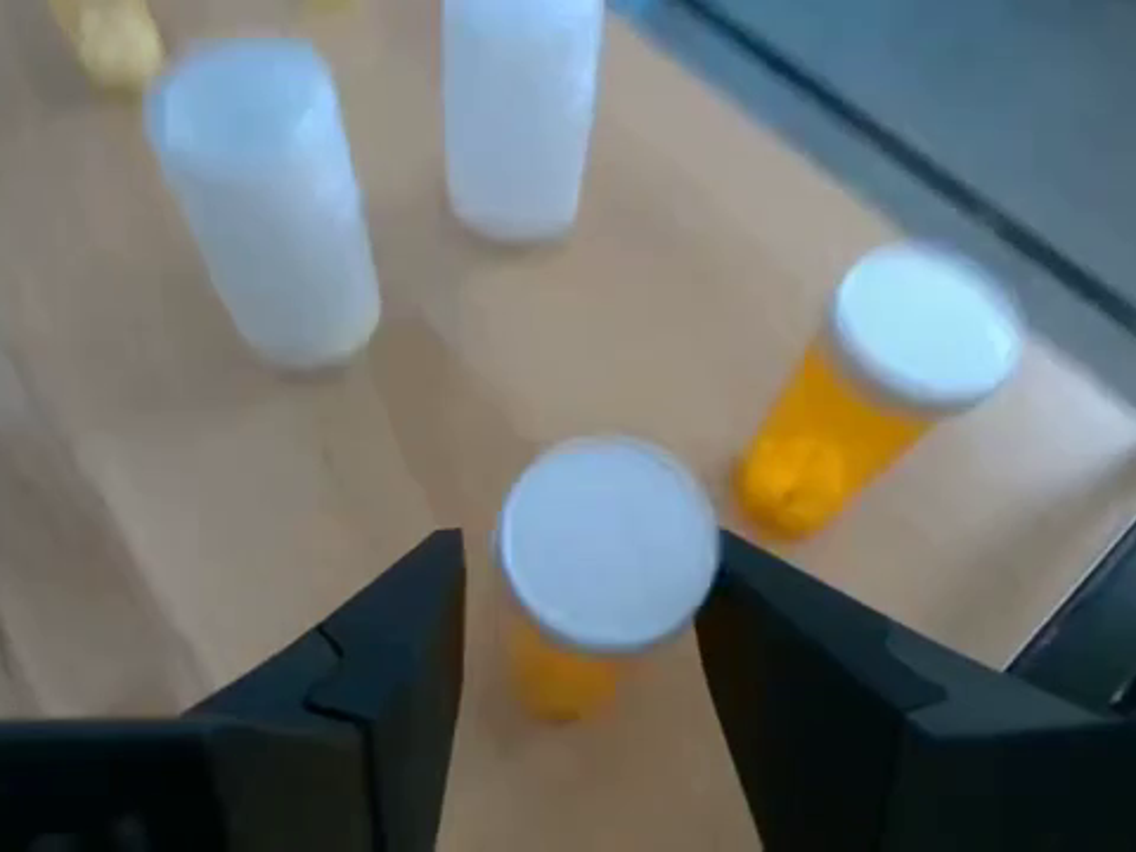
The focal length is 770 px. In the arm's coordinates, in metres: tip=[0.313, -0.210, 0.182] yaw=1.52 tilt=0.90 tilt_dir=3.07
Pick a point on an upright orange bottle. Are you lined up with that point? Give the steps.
Upright orange bottle: pixel (602, 569)
Going straight down, the gripper lands at: (592, 557)
Error right in the image ≈ -0.002 m
Error up in the image ≈ -0.009 m
Image right, in the arm's axes = (cos(yaw), sin(yaw)) = (cos(1.52), sin(1.52)) = (0.051, 0.999)
Image up, in the arm's axes = (-sin(yaw), cos(yaw)) = (-0.999, 0.051)
Move = error right × image right + error up × image up = -0.002 × (0.051, 0.999) + (-0.009) × (-0.999, 0.051) = (0.009, -0.002) m
Target = tip + move = (0.313, -0.210) + (0.009, -0.002) = (0.322, -0.212) m
Length of the move = √(0.009² + (-0.002)²) = 0.009 m
Lined up (within 0.02 m)? 0.009 < 0.02, so yes
